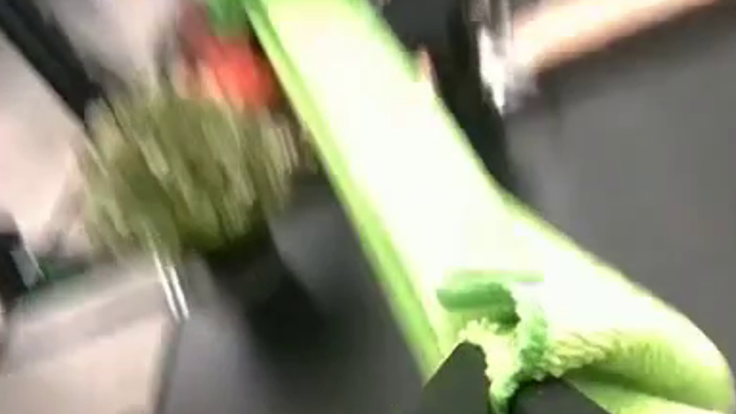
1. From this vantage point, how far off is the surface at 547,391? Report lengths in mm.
79 millimeters
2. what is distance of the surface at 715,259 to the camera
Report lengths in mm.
441 millimeters
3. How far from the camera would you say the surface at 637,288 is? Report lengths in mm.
452 millimeters
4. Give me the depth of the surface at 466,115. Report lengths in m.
0.699 meters
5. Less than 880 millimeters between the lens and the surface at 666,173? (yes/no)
yes
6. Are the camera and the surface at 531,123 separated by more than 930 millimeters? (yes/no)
no
